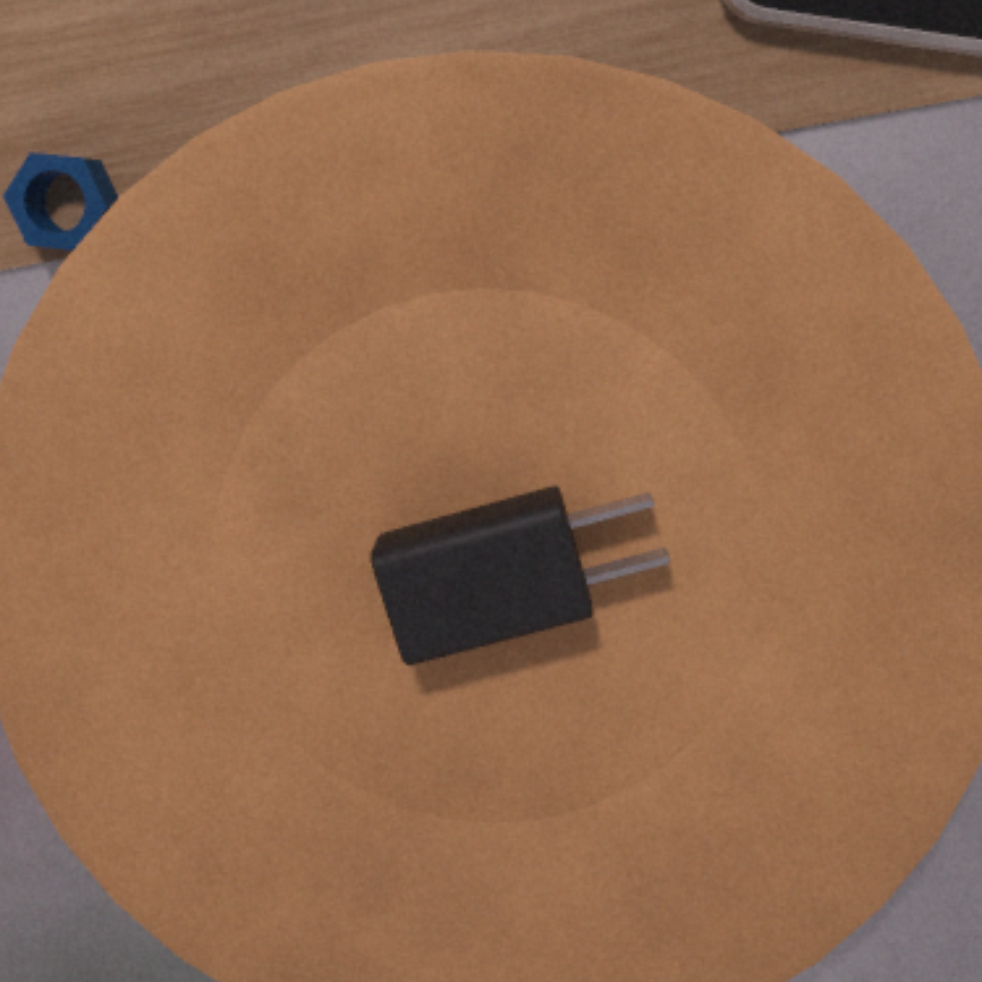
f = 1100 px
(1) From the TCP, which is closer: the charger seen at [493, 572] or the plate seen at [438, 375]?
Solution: charger
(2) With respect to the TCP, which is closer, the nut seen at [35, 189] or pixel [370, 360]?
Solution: pixel [370, 360]
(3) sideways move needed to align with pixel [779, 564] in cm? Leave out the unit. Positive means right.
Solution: +7
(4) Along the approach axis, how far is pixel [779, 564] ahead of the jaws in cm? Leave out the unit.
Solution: 13
